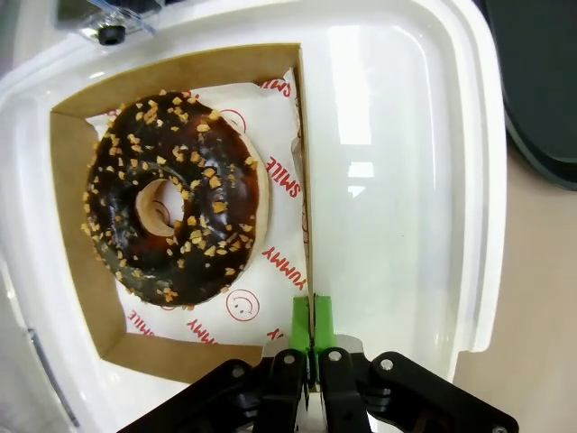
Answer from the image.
How far is it from the small carton at (302, 135) over to pixel (376, 54)? -> Around 4.7 centimeters, point to point.
Which is farther away in this picture, pixel (233, 346) or the small carton at (302, 135)? -> Pixel (233, 346) is the farther one.
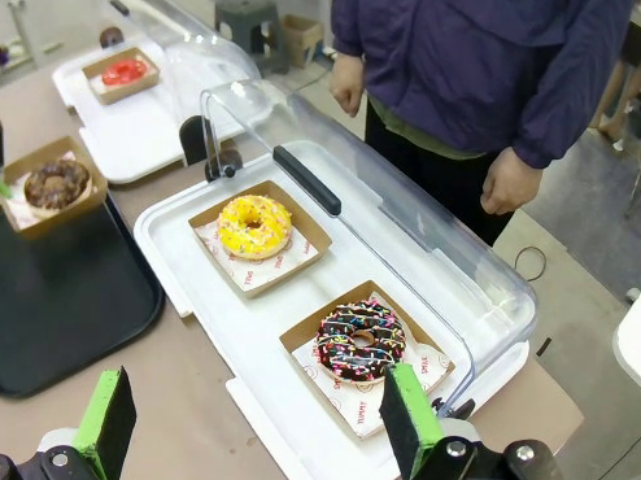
How far is it from pixel (291, 132) over to the black tray at (55, 299)? -> Around 36.9 centimeters, point to point.
Which is farther away in this picture, the red donut at (125, 69) or the black tray at (55, 299)? -> The red donut is the farther one.
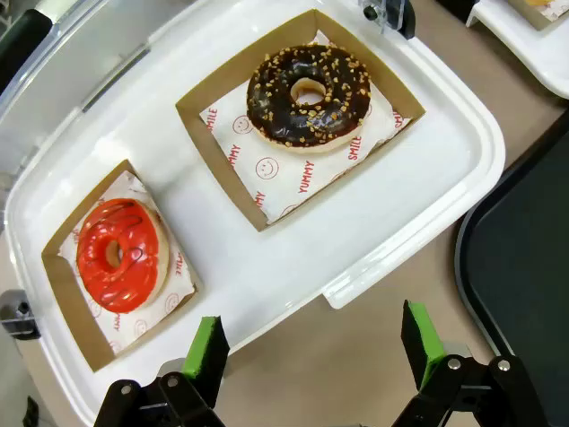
How far is it from the shallow brown cardboard tray at (208, 146) over to pixel (380, 405)? -> Around 23.9 centimeters, point to point.
